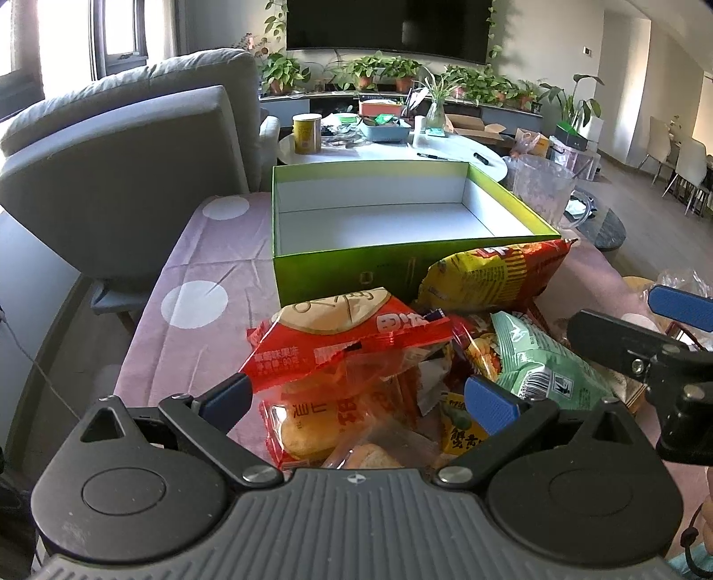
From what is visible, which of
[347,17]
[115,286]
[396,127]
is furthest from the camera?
[347,17]

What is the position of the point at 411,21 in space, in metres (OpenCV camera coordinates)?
(0.413, -2.056, 1.821)

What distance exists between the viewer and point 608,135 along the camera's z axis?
2841mm

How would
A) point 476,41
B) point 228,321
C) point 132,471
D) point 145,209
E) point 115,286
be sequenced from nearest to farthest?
point 132,471 < point 228,321 < point 145,209 < point 115,286 < point 476,41

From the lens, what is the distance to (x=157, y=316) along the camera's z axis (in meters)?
0.280

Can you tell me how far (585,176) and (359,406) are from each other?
10.035 ft

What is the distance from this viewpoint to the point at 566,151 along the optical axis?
6.906ft

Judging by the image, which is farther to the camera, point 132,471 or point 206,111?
point 206,111

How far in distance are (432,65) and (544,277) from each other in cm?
261.8

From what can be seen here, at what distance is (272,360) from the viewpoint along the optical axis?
172mm

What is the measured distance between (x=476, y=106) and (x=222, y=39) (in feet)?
6.466

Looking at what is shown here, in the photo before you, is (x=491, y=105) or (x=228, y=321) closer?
(x=228, y=321)

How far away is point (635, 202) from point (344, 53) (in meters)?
2.812

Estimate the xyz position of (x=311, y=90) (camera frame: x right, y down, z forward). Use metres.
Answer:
(-0.322, -1.495, 2.063)

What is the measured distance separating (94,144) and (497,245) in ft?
1.898

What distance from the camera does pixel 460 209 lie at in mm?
455

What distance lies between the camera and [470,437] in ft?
0.616

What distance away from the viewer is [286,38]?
5.924ft

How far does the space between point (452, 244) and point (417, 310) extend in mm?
61

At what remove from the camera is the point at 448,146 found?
1.050 meters

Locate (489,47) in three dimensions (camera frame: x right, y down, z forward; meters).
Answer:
(1.098, -2.063, 2.017)

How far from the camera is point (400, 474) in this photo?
6.2cm
